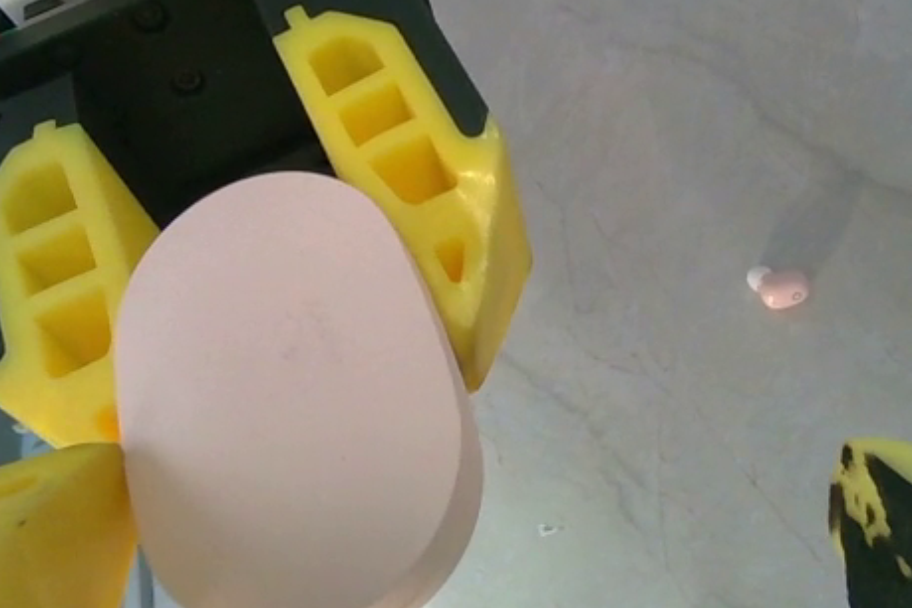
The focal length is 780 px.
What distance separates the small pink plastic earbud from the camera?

35.2 cm.

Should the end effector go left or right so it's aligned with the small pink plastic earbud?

Right.

